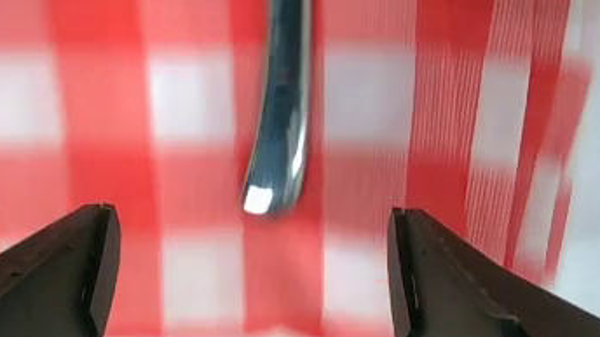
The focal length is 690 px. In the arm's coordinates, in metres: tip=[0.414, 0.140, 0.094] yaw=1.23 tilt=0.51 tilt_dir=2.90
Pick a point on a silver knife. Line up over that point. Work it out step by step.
Silver knife: at (286, 121)
Spot straight below the gripper: (272, 122)
Error right in the picture ≈ 0.004 m
Error up in the picture ≈ 0.000 m
Picture right, in the arm's axes = (cos(yaw), sin(yaw)) = (cos(1.23), sin(1.23)) = (0.334, 0.942)
Picture up, in the arm's axes = (-sin(yaw), cos(yaw)) = (-0.942, 0.334)
Move = error right × picture right + error up × picture up = 0.004 × (0.334, 0.942) + 0.000 × (-0.942, 0.334) = (0.001, 0.004) m
Target = tip + move = (0.414, 0.140) + (0.001, 0.004) = (0.415, 0.144) m
Distance to move = √(0.001² + 0.004²) = 0.004 m
Lined up to begin with (within 0.02 m)? 0.004 < 0.02, so yes
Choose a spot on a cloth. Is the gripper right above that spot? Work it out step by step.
Cloth: at (58, 48)
Spot straight below the gripper: (272, 122)
Error right in the picture ≈ -0.066 m
Error up in the picture ≈ 0.021 m
Picture right, in the arm's axes = (cos(yaw), sin(yaw)) = (cos(1.23), sin(1.23)) = (0.334, 0.942)
Picture up, in the arm's axes = (-sin(yaw), cos(yaw)) = (-0.942, 0.334)
Move = error right × picture right + error up × picture up = -0.066 × (0.334, 0.942) + 0.021 × (-0.942, 0.334) = (-0.042, -0.055) m
Target = tip + move = (0.414, 0.140) + (-0.042, -0.055) = (0.372, 0.085) m
Distance to move = √((-0.042)² + (-0.055)²) = 0.069 m
Lined up (within 0.02 m)? 0.069 ≥ 0.02, so no
